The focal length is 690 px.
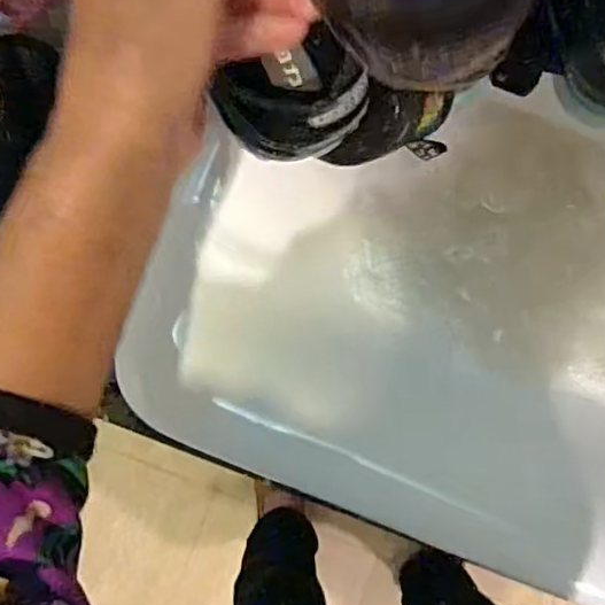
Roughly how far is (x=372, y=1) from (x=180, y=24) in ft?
0.27

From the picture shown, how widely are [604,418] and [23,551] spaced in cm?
38.2

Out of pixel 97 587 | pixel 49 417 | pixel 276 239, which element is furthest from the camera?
pixel 97 587

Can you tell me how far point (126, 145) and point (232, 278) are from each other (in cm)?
22.7

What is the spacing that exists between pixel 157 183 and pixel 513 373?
1.104 ft

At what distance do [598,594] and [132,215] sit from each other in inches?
13.61

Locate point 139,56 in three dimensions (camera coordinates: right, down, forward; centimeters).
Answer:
(-4.9, -7.4, 20.8)

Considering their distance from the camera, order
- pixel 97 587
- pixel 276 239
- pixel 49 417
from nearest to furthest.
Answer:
pixel 49 417 → pixel 276 239 → pixel 97 587

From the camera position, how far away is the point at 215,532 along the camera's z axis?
1.18 m

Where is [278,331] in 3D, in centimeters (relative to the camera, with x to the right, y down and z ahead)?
(-1.5, 1.8, 45.4)

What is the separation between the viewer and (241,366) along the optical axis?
43.6 centimetres

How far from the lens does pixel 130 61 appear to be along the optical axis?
0.21 metres

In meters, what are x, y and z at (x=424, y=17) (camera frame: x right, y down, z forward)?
(0.046, -0.107, 0.255)

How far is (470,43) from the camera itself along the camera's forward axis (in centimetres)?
25.5

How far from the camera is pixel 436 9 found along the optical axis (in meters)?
0.25

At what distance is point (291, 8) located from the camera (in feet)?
0.90

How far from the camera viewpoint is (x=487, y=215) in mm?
500

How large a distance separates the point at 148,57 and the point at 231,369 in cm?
25.1

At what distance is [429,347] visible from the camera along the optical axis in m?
0.49

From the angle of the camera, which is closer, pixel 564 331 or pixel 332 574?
pixel 564 331

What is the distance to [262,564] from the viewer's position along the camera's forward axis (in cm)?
88.3

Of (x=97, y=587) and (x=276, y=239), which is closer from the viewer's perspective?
(x=276, y=239)
